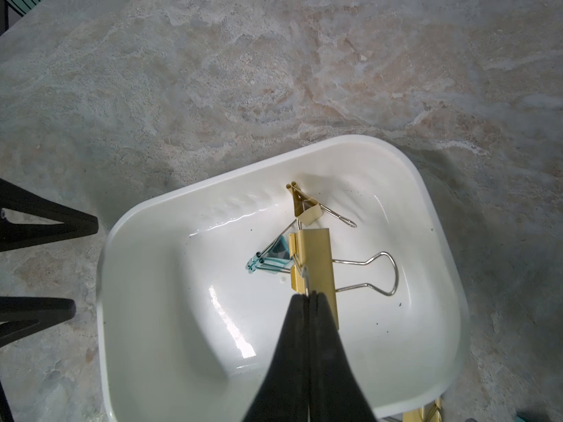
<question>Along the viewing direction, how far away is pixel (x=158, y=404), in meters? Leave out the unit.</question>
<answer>0.19</answer>
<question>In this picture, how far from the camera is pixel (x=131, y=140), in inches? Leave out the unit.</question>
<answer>12</answer>
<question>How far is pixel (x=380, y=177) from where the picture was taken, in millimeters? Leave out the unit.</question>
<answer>178</answer>
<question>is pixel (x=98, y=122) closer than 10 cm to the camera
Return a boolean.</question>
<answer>False</answer>
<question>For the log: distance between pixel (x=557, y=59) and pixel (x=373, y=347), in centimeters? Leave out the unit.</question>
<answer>30</answer>
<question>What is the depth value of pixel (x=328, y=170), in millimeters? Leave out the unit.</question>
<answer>194</answer>
